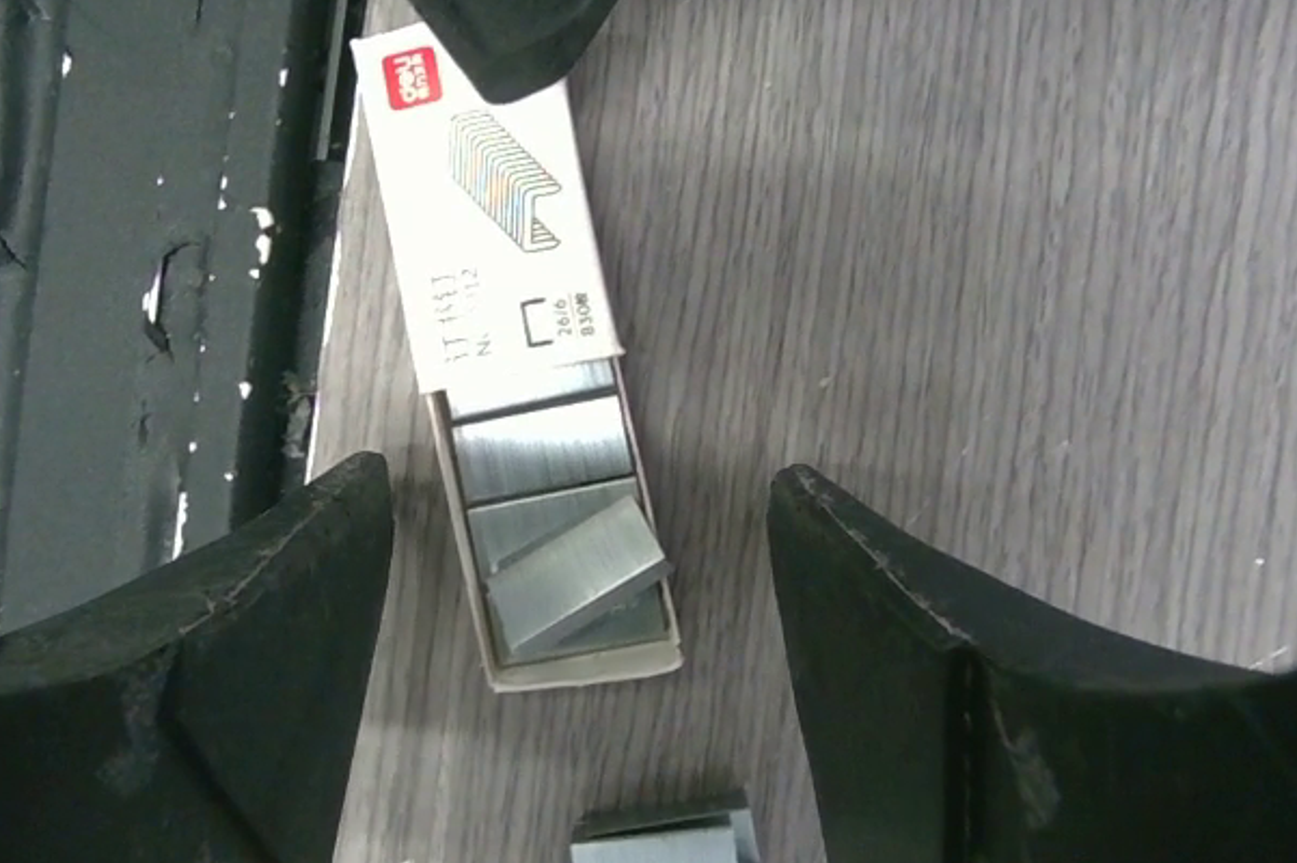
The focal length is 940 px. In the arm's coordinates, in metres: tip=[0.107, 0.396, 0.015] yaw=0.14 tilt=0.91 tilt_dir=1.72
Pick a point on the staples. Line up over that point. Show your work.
Staples: pixel (551, 510)
Spot straight below the gripper: (576, 484)
Gap right in the picture ≈ -0.004 m
Gap up in the picture ≈ -0.004 m
Picture right, in the arm's axes = (cos(yaw), sin(yaw)) = (cos(0.14), sin(0.14)) = (0.990, 0.140)
Picture up, in the arm's axes = (-sin(yaw), cos(yaw)) = (-0.140, 0.990)
Move = gap right · picture right + gap up · picture up = -0.004 · (0.990, 0.140) + (-0.004) · (-0.140, 0.990) = (-0.003, -0.005) m
Goal = tip + move = (0.107, 0.396) + (-0.003, -0.005) = (0.104, 0.391) m
Length of the move = √((-0.003)² + (-0.005)²) = 0.006 m
Lined up to begin with (within 0.02 m)? 0.006 < 0.02, so yes
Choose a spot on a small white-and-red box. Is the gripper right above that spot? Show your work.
Small white-and-red box: pixel (486, 199)
Spot straight below the gripper: (576, 484)
Gap right in the picture ≈ -0.013 m
Gap up in the picture ≈ 0.042 m
Picture right, in the arm's axes = (cos(yaw), sin(yaw)) = (cos(0.14), sin(0.14)) = (0.990, 0.140)
Picture up, in the arm's axes = (-sin(yaw), cos(yaw)) = (-0.140, 0.990)
Move = gap right · picture right + gap up · picture up = -0.013 · (0.990, 0.140) + 0.042 · (-0.140, 0.990) = (-0.019, 0.040) m
Goal = tip + move = (0.107, 0.396) + (-0.019, 0.040) = (0.088, 0.436) m
Length of the move = √((-0.019)² + 0.040²) = 0.044 m
Lined up (within 0.02 m)? 0.044 ≥ 0.02, so no
